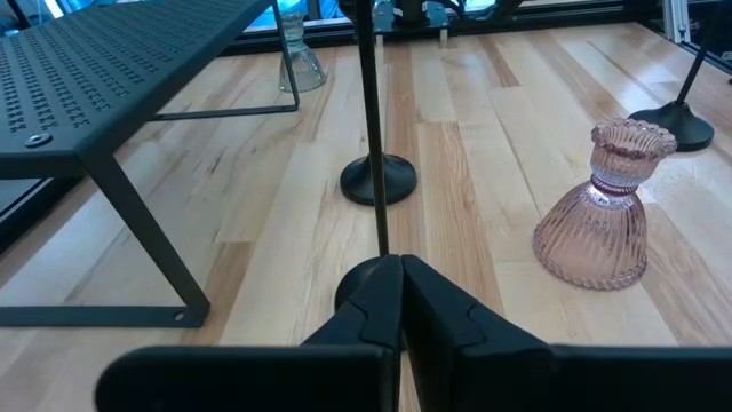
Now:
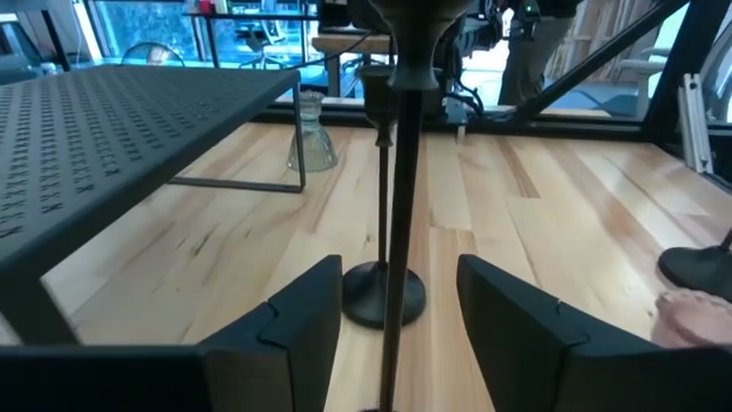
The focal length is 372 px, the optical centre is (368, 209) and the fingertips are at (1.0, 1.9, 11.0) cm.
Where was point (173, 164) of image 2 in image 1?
[184, 72]
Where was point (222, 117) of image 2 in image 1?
[214, 32]
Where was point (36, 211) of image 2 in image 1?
[92, 111]
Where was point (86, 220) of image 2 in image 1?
[132, 112]
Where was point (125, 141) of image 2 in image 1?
[139, 60]
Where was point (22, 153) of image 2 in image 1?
[58, 80]
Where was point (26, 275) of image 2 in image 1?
[102, 153]
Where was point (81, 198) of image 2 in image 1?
[123, 99]
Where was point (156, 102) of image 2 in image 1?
[151, 30]
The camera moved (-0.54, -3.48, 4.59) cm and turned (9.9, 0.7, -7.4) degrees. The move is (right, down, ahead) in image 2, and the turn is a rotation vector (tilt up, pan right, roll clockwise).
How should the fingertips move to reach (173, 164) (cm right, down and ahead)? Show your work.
Match in image 1: (184, 72)
Lens distortion: small
Corrected for the turn = (184, 72) rotated by (-9.9, -0.7, 7.4) degrees = (202, 119)
Disparity in y = 119 − 164 = -45 px
Pixels from centre = 119 − 209 = -90 px
Depth = (focal length × move down − pixels from centre × move ahead) ÷ disparity = (372 × (-3.48) − (-90) × 4.59) ÷ (-45) = (-1294.56 − (-413.1)) ÷ (-45) = -881.46 ÷ (-45) = 19.6 cm
Right of the camera = (x − centre x) × depth ÷ focal length = (173 − 368) × 19.6 ÷ 372 = -10.3 cm
Down from the camera = (y − centre y) × depth ÷ focal length = (164 − 209) × 19.6 ÷ 372 = -2.4 cm
Offset = (right, down, depth) − fingertips = (-10.3, -2.4, 19.6) − (1.0, 1.9, 11.0) = (-11.3, -4.3, 8.6) cm
Between the fingers? no
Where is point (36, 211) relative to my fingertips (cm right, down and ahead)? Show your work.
Match in image 1: (92, 111)
Lens distortion: small
Corrected for the turn = (92, 111) rotated by (-9.9, -0.7, 7.4) degrees = (106, 143)
Disparity in x = 106 − 36 = 70 px
Pixels from centre = 106 − 368 = -262 px
Depth = (focal length × move right − pixels from centre × move ahead) ÷ disparity = (372 × (-0.54) − (-262) × 4.59) ÷ 70 = (-200.88 − (-1202.58)) ÷ 70 = 1001.7 ÷ 70 = 14.3 cm
Right of the camera ≈ -13.0 cm
Down from the camera ≈ 0.1 cm
Offset = (right, down, depth) − fingertips = (-13.0, 0.1, 14.3) − (1.0, 1.9, 11.0) = (-14.0, -1.8, 3.3) cm
Between the fingers? no
